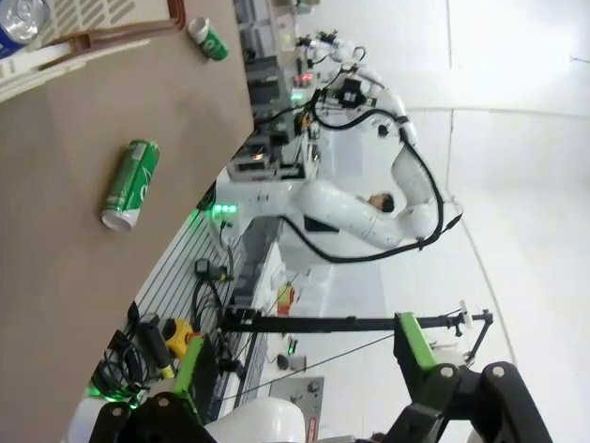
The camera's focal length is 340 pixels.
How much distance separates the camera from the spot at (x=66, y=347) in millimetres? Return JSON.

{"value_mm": 342}

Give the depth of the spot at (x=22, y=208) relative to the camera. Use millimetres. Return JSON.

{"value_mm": 294}

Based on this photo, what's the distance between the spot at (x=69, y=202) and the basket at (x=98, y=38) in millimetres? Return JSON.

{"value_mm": 298}

